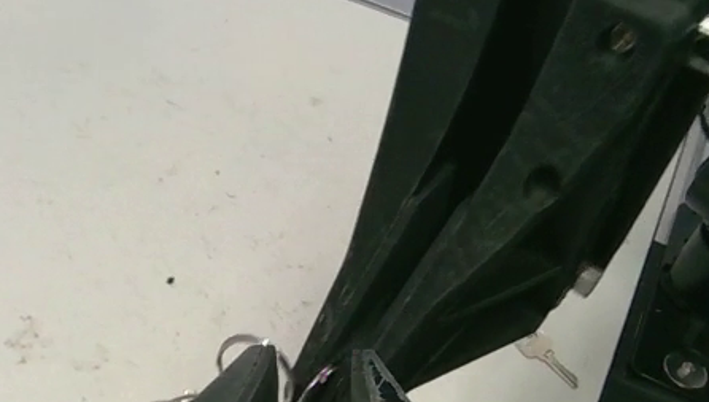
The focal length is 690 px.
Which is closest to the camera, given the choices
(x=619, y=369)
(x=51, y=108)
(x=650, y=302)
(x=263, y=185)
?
(x=619, y=369)

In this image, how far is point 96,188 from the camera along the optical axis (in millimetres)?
544

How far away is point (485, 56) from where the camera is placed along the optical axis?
16.3 cm

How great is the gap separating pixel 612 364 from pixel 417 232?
14.36 inches

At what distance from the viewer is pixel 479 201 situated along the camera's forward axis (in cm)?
16.1

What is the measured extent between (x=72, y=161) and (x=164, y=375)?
224 millimetres

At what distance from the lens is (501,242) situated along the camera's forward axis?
15.8 cm

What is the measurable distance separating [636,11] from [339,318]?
0.092 metres

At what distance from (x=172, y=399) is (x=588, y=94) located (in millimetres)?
344

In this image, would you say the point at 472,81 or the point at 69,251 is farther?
the point at 69,251

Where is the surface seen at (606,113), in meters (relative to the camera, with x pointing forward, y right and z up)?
(0.149, 0.053, 0.018)

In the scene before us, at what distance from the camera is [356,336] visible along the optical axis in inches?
6.69

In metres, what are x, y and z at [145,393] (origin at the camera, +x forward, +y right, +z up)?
(0.420, -0.132, -0.121)

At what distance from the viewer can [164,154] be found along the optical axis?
579 millimetres

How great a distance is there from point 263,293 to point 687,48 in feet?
1.238

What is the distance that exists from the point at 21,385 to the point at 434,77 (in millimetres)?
365

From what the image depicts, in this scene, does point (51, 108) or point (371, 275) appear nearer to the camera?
point (371, 275)

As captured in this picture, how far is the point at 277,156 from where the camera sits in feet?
1.950

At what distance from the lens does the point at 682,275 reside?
503 millimetres

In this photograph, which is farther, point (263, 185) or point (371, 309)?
point (263, 185)

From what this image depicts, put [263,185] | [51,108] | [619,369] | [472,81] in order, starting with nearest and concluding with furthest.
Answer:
1. [472,81]
2. [619,369]
3. [263,185]
4. [51,108]

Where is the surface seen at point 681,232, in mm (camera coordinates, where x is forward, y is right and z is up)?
(573, 269, -27)

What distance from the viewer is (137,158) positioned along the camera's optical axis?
57.3 cm
